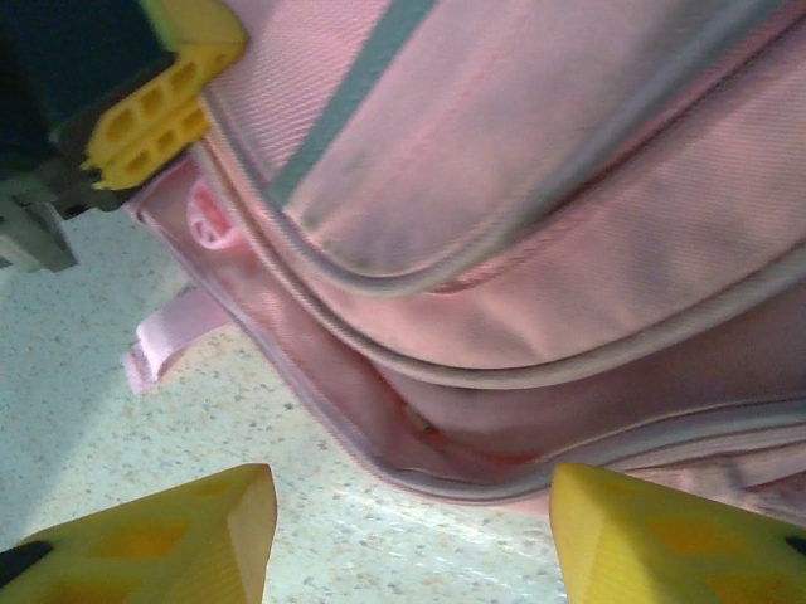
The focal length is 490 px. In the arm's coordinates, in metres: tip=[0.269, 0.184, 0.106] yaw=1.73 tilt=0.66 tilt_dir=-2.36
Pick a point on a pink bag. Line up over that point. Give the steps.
Pink bag: at (501, 227)
Going straight down, the gripper lands at: (486, 440)
Offset right in the image ≈ 0.013 m
Offset up in the image ≈ 0.053 m
Image right, in the arm's axes = (cos(yaw), sin(yaw)) = (cos(1.73), sin(1.73)) = (-0.159, 0.987)
Image up, in the arm's axes = (-sin(yaw), cos(yaw)) = (-0.987, -0.159)
Move = offset right * image right + offset up * image up = 0.013 * (-0.159, 0.987) + 0.053 * (-0.987, -0.159) = (-0.054, 0.004) m
New position = tip + move = (0.269, 0.184) + (-0.054, 0.004) = (0.215, 0.188) m
Distance to move = sqrt((-0.054)^2 + 0.004^2) = 0.054 m
Lined up before the move (within 0.02 m)? 0.054 >= 0.02, so no
